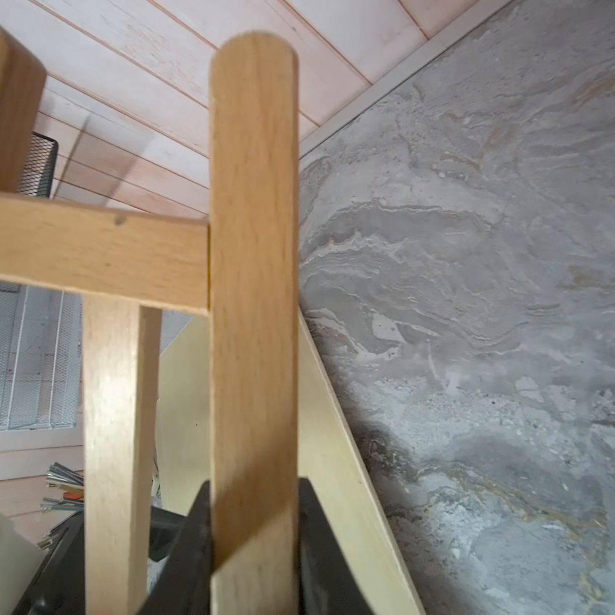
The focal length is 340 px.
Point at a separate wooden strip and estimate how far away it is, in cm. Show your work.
Location: (254, 67)
Edges: (210, 323), (295, 323)
Size in the image = 295 - 210 = 85 px
Actual size: about 1.8 cm
Distance = focal length * actual size / size in the image = 340 * 1.8 / 85 = 7.2 cm
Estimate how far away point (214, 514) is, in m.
0.073
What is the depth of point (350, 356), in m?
0.343
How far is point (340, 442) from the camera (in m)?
0.305
